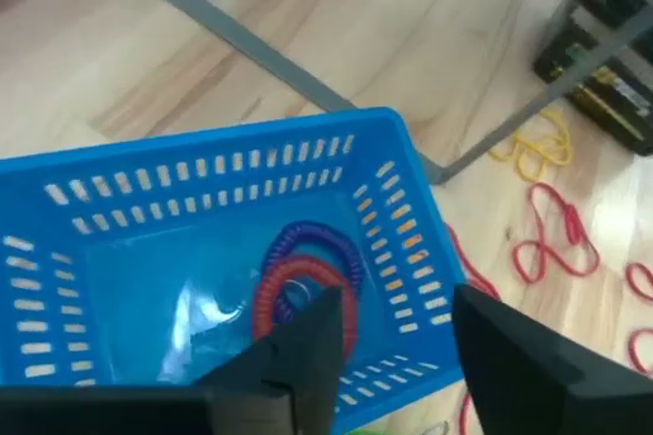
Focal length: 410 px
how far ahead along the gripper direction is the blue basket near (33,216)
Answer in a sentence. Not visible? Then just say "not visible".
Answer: The approach depth from the fingertips to the blue basket near (33,216) is about 40 mm.
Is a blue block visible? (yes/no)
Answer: No.
